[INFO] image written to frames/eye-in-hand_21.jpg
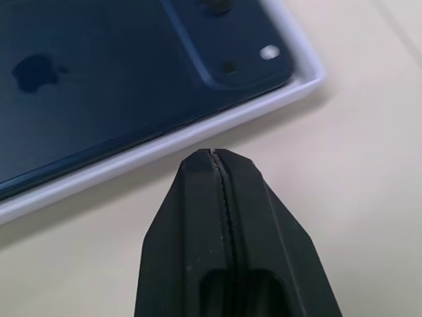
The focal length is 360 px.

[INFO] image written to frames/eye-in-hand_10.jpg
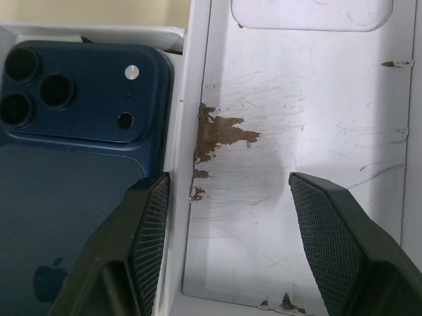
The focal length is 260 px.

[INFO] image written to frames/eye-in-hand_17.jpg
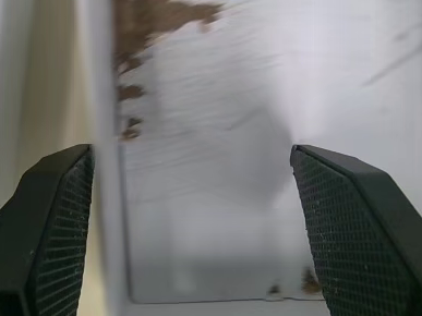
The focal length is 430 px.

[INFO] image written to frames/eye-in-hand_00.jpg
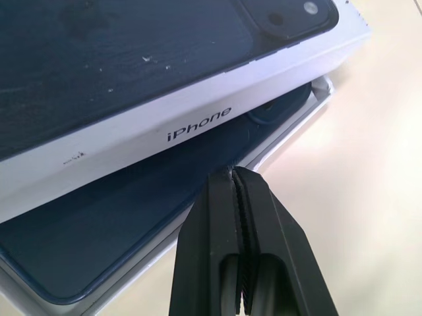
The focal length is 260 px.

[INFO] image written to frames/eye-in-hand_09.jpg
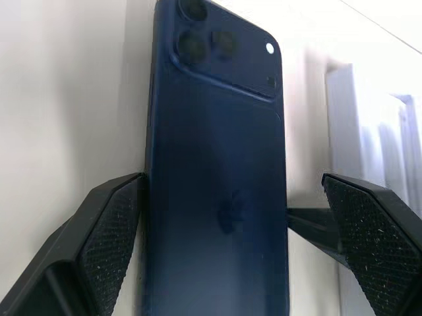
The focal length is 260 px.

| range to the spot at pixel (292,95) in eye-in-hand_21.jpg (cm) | 17 |
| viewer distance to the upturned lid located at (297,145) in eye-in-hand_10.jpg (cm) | 11 |
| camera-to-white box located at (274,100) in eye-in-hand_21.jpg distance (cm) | 17 |
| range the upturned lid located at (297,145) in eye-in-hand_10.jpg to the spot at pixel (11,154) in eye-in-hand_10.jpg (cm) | 12 |
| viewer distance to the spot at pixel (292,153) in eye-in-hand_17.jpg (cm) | 10 |
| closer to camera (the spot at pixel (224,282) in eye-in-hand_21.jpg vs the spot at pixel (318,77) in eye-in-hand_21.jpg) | spot at pixel (224,282) in eye-in-hand_21.jpg |
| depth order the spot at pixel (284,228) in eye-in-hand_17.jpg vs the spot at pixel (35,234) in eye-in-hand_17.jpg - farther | spot at pixel (284,228) in eye-in-hand_17.jpg |
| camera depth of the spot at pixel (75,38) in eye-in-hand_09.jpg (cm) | 10 |
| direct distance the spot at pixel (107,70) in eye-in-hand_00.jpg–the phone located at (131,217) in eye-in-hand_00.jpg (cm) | 6 |
